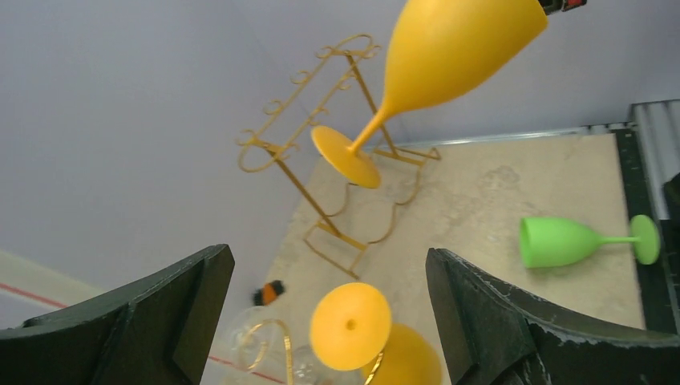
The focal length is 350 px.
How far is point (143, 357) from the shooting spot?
8.6 cm

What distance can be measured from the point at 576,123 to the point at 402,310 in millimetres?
550

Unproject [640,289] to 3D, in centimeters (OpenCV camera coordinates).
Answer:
(43.4, 13.8, 50.1)

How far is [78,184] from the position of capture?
505 millimetres

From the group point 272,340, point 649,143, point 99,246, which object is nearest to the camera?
point 272,340

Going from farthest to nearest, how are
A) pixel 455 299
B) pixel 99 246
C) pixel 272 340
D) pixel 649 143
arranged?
pixel 649 143 → pixel 99 246 → pixel 272 340 → pixel 455 299

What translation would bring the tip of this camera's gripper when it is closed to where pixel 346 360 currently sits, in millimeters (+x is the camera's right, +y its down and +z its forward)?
(8, 107, 126)

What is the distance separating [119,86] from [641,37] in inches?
34.26

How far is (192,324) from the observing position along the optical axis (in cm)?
11.2

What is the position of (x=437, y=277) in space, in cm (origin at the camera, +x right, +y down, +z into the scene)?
(3.6, 3.2, 13.4)

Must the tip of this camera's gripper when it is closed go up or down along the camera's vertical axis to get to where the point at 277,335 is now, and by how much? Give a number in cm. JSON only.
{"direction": "down", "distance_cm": 10.9}

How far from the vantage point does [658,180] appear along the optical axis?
1.879ft

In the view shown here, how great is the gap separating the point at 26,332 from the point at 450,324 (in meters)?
0.111

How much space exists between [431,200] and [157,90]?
577 mm

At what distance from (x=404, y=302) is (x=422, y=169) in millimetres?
324

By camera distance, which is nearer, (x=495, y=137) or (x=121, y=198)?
(x=121, y=198)

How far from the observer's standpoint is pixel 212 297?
0.129 m

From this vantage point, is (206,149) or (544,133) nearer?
(206,149)

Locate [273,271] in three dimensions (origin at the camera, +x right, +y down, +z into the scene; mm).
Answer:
(-170, 181, 820)

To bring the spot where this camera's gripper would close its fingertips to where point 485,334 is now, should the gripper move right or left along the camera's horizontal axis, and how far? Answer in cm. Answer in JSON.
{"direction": "right", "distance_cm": 4.5}

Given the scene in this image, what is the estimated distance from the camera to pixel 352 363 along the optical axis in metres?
0.271

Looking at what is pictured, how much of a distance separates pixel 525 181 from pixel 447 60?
54.9 centimetres

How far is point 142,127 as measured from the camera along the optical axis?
58.5 cm

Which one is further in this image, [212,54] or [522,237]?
[212,54]

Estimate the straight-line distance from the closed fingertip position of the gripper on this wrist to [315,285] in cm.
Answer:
62.4

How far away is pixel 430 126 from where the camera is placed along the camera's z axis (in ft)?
2.869

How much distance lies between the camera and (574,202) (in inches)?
24.35
